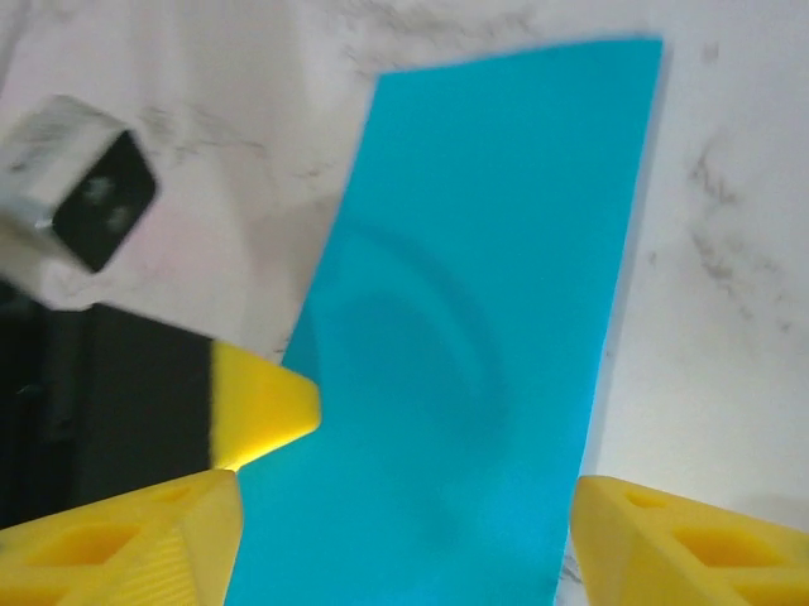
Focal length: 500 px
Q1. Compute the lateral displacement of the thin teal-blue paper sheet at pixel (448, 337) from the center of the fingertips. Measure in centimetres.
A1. right: 1.2 cm

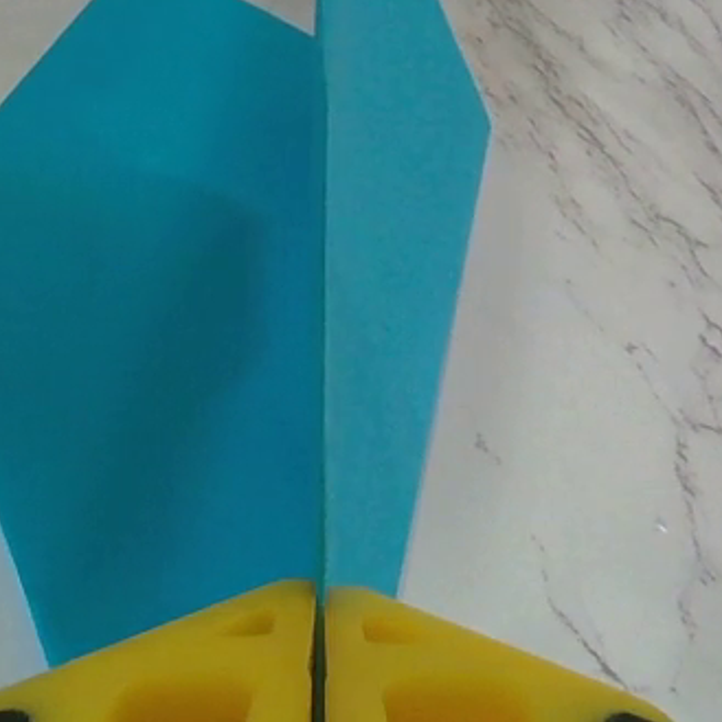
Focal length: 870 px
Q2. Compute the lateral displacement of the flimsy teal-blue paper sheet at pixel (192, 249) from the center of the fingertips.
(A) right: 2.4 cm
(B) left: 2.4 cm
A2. B

